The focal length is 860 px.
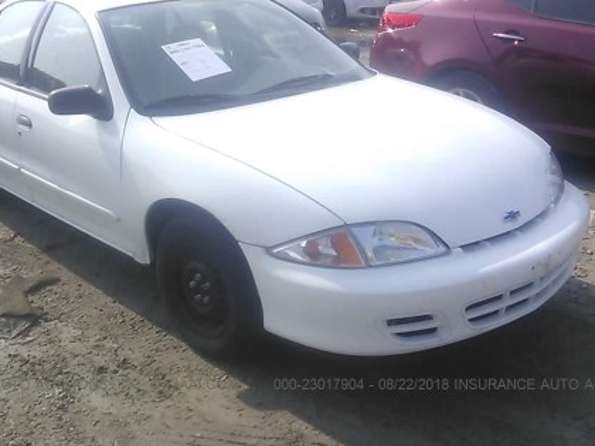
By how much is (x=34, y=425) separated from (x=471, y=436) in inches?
69.6

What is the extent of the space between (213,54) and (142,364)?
1637 mm

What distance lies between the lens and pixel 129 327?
4.28 metres

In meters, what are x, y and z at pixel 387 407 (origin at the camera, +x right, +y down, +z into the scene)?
(0.37, 0.76, 3.55)

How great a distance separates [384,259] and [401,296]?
166 millimetres

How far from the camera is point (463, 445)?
3.29 metres

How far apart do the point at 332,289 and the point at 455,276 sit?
0.46m

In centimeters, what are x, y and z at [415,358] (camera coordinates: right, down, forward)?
(53, 61, 388)

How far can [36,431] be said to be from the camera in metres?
3.49

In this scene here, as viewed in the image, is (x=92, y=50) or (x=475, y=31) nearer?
(x=92, y=50)

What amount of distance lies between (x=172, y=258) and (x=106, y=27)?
4.45 ft

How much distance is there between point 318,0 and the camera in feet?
47.5

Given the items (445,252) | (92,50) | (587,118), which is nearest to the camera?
(445,252)

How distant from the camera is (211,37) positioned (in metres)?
4.54

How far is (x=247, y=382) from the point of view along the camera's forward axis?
3.75 meters

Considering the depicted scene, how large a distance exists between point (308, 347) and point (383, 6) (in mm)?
13629

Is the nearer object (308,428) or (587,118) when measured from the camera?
(308,428)

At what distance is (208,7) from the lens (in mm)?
4768

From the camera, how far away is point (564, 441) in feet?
10.8

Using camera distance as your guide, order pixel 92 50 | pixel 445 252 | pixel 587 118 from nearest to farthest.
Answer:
1. pixel 445 252
2. pixel 92 50
3. pixel 587 118

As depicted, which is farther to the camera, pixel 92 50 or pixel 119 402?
pixel 92 50

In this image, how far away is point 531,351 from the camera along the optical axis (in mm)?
3903

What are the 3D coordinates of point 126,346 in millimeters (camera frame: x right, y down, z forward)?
(-823, 594, 4108)
